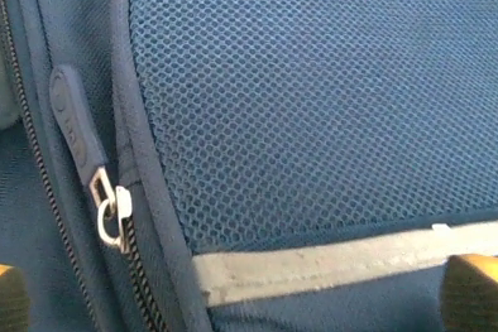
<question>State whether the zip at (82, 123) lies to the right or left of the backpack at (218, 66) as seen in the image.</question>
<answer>Left</answer>
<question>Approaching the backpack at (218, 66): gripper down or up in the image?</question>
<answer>Up</answer>
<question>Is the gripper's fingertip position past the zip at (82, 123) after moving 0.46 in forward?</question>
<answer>No</answer>
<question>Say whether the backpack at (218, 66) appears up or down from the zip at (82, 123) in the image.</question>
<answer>Up</answer>
